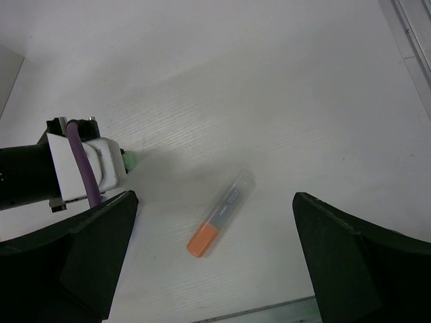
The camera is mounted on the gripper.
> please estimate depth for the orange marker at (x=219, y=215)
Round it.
34 cm
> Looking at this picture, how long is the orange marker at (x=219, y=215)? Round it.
12 cm
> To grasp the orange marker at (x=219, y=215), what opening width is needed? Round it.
2 cm
